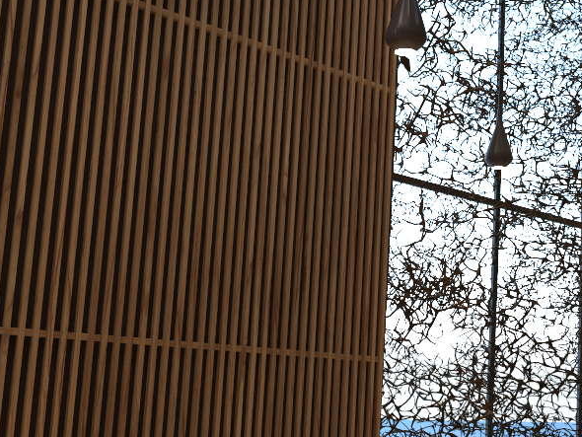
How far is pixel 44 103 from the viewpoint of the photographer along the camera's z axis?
4582 millimetres

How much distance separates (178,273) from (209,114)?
978mm

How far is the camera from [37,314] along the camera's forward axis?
175 inches

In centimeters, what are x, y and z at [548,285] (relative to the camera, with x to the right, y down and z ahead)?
(239, 62, 817)

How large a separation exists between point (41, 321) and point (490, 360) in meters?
4.24

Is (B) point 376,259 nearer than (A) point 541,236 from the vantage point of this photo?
Yes

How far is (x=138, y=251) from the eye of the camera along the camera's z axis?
487 centimetres

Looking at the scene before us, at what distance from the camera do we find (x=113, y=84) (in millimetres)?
4860

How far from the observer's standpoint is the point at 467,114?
25.0 ft

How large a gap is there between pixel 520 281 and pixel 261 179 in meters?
3.38

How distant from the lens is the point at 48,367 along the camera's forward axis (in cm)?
447

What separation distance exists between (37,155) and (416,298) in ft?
9.93

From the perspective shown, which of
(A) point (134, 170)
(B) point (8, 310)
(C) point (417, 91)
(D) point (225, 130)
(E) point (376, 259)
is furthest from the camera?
(C) point (417, 91)

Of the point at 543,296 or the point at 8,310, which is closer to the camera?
the point at 8,310

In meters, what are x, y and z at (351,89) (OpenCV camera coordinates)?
(0.42, -0.89, 6.07)

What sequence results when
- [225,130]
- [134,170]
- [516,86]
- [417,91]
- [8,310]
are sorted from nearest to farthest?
[8,310] < [134,170] < [225,130] < [417,91] < [516,86]

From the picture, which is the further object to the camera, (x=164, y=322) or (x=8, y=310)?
(x=164, y=322)

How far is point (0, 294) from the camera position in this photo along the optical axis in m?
4.39

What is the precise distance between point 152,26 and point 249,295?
1.71 meters

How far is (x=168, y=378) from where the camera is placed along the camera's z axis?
498 cm

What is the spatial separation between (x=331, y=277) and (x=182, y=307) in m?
1.20

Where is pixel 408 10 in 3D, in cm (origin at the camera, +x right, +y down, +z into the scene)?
(54, -96, 407)

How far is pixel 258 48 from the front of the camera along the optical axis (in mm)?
5595
